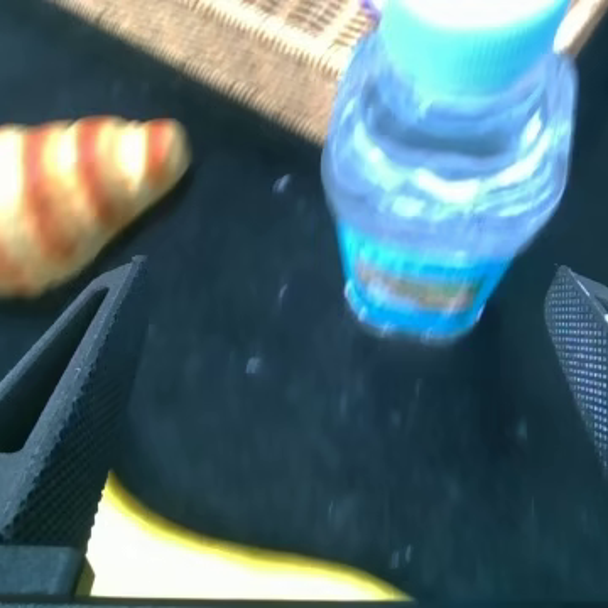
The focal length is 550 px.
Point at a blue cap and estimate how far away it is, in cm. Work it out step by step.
Location: (466, 44)
Edge pixels: (385, 47), (553, 47)
Span in the image = 553 - 385 = 168 px
True span: about 2.9 cm
Depth = focal length * true span / span in the image = 550 * 2.9 / 168 = 9.5 cm
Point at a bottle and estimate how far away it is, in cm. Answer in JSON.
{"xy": [451, 120], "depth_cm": 10.7}
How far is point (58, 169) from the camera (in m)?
0.246
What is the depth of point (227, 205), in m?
0.274
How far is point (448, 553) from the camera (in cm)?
22.5
